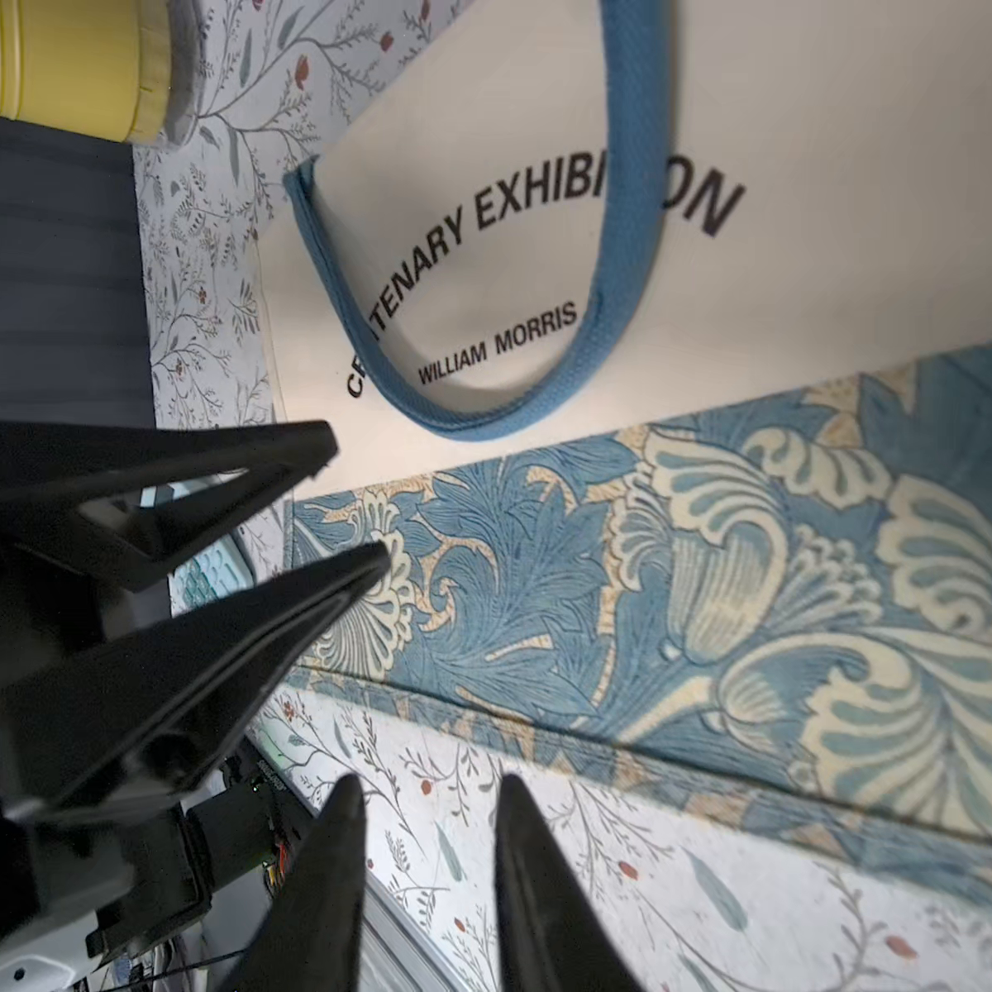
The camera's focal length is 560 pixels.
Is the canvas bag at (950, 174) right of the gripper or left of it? From what I can see, right.
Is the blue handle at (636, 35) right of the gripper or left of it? From what I can see, right.
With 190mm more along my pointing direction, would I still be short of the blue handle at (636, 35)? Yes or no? no
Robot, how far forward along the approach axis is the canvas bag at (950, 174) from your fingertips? About 7.7cm along the axis.
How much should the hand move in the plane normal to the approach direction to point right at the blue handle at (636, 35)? The gripper should go 5.1cm right and 12.1cm up.
